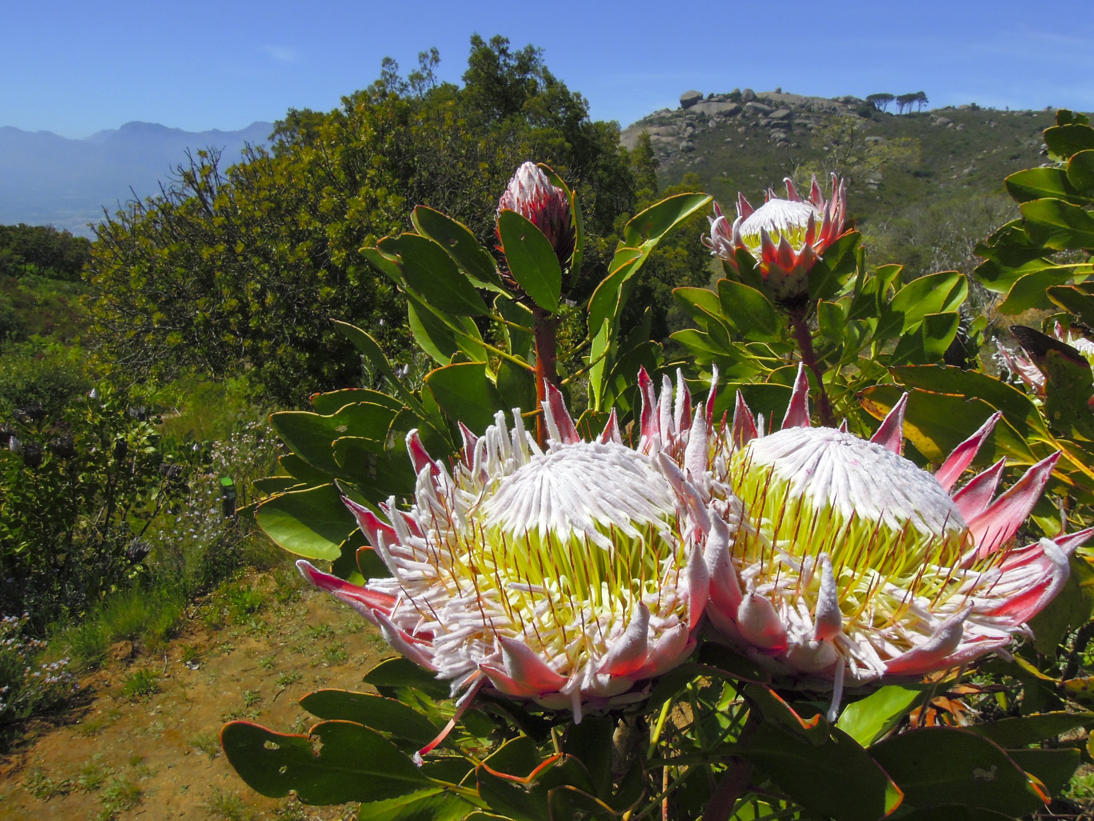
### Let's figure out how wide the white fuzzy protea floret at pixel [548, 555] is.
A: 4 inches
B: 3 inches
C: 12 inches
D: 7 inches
D

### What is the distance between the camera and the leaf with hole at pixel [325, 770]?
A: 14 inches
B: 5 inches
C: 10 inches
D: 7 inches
A

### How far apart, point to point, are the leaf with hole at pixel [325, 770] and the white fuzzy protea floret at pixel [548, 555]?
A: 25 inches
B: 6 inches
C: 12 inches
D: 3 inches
B

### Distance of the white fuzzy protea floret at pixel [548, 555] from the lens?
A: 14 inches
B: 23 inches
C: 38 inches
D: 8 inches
A

